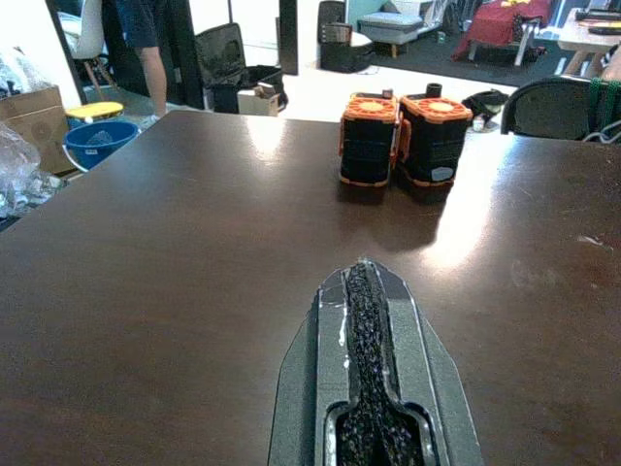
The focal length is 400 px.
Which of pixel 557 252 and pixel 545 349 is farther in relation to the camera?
pixel 557 252

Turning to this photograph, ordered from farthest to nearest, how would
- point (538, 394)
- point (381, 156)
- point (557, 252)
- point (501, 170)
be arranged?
point (501, 170) > point (381, 156) > point (557, 252) > point (538, 394)

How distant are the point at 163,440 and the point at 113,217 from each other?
24.1cm

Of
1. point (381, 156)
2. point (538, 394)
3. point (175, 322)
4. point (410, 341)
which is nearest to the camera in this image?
point (410, 341)

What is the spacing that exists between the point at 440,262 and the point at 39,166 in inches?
69.62

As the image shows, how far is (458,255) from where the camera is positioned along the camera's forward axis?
0.341 meters

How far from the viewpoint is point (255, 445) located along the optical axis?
0.208 m

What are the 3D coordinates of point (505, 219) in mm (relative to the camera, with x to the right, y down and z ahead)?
(190, -14, 387)

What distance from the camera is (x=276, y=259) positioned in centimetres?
33.4

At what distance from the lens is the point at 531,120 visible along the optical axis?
0.882 m

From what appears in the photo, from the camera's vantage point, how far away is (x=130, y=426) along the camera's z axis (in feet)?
0.704

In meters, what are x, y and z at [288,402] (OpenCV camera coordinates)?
(-0.004, 0.029, 0.068)

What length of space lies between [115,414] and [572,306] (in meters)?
0.316

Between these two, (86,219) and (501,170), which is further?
(501,170)

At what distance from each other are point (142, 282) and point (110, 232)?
0.084 m

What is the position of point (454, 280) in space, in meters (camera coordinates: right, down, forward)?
(0.115, 0.037, 0.316)

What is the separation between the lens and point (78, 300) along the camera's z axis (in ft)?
0.958

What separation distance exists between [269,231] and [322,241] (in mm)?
51

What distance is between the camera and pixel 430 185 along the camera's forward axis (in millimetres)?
436

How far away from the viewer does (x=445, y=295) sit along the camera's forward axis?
0.987 feet

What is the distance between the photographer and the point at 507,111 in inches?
36.27

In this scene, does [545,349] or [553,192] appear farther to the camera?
[553,192]

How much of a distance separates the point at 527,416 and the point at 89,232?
0.368m
